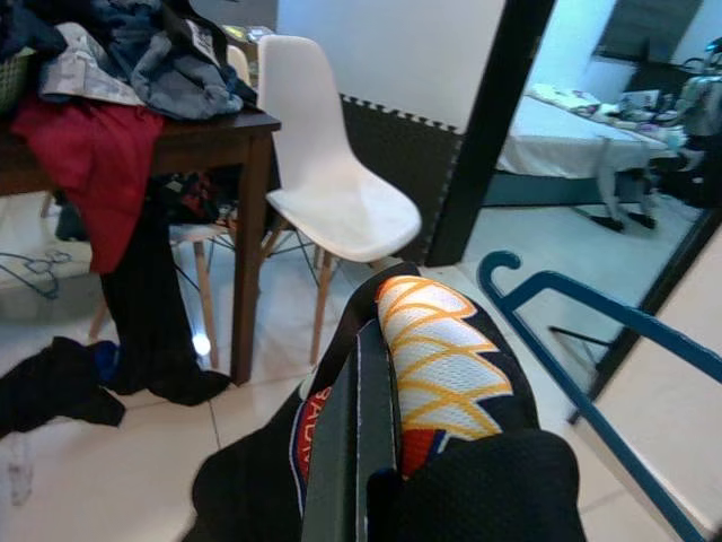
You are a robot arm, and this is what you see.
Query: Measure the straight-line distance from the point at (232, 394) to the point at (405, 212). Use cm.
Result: 69.0
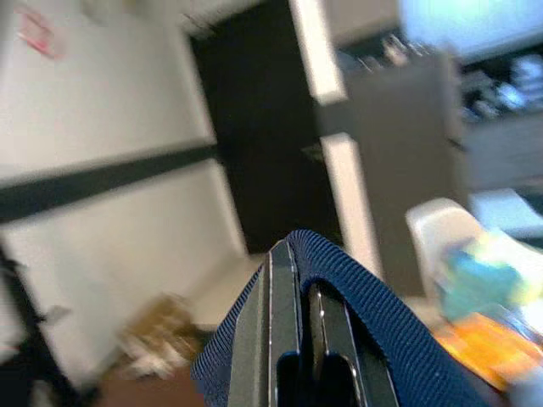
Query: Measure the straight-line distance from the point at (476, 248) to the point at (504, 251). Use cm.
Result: 7.7
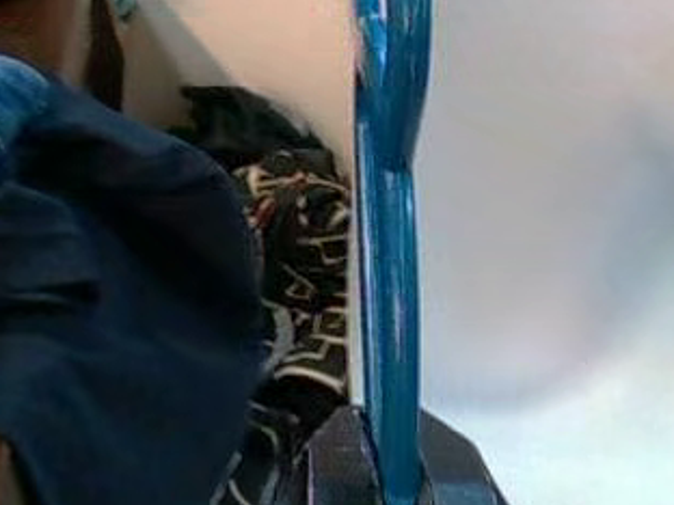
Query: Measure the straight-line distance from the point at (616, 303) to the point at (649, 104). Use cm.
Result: 12.6
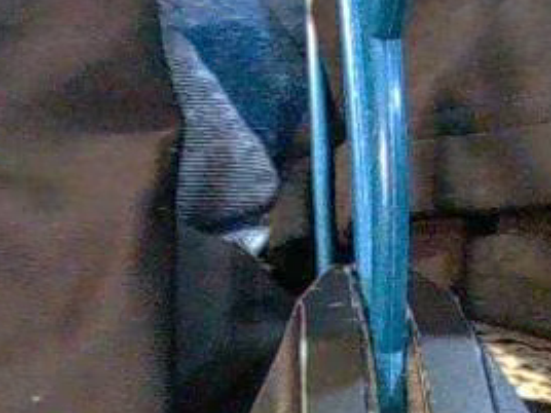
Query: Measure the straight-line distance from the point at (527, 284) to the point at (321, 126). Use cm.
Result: 4.0
